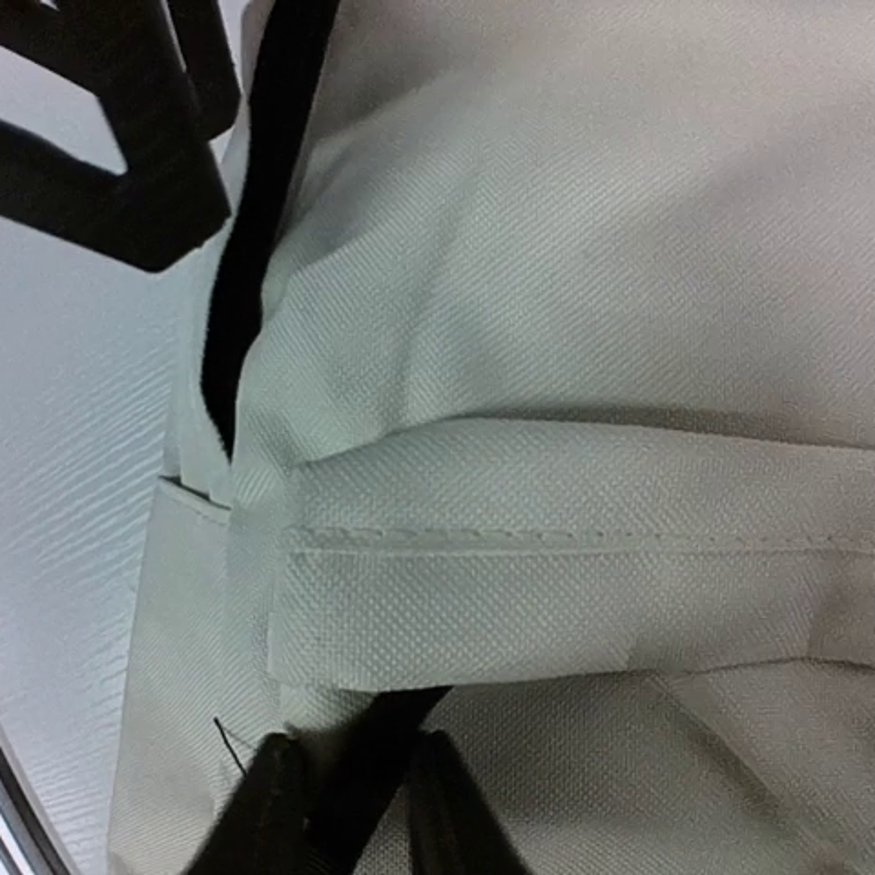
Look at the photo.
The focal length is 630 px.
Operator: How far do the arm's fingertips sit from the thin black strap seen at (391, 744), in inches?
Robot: 0.3 in.
